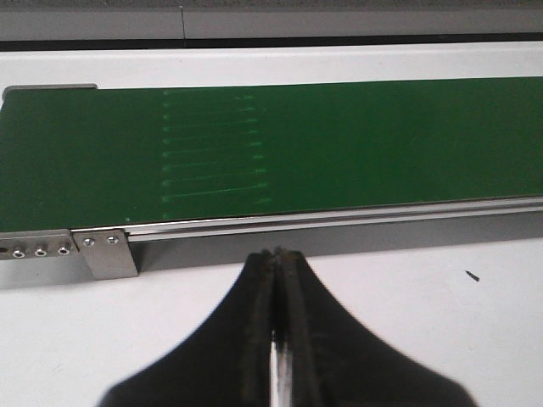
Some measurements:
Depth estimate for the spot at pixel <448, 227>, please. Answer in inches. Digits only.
16
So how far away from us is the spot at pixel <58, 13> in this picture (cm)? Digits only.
49
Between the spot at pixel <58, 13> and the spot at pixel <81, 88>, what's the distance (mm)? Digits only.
182
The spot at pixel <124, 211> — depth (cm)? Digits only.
30
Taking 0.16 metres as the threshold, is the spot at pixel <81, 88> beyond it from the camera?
yes
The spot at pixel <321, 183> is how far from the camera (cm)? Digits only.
33
